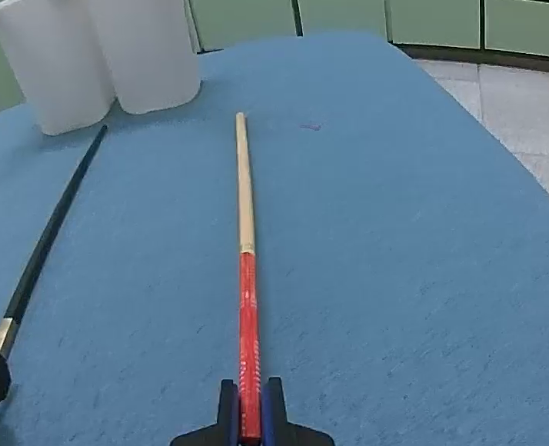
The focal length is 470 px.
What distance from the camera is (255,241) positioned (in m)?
0.213

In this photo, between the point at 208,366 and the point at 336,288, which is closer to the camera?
the point at 208,366

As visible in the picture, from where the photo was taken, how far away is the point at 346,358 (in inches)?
6.12

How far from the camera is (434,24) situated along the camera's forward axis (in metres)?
1.631

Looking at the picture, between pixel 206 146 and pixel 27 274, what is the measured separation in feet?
0.446

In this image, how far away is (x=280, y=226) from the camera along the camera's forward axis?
21.8cm

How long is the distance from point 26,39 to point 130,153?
0.129m

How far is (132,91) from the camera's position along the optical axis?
0.347m

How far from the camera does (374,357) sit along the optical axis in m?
0.155

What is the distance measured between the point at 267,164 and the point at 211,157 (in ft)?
0.127

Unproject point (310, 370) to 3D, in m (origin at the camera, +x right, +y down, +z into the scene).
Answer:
(0.012, 0.050, 0.154)

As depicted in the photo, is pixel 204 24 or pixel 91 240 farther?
pixel 204 24

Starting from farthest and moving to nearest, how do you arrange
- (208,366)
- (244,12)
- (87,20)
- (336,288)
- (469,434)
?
(244,12)
(87,20)
(336,288)
(208,366)
(469,434)

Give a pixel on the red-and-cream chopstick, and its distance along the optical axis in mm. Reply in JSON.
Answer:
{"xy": [247, 241], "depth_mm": 195}

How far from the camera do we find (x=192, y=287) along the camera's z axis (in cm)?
19.5

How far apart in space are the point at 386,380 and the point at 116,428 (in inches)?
3.67

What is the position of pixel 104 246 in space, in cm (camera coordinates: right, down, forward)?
(-8.6, 1.1, 22.9)

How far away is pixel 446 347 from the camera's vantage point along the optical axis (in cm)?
15.2
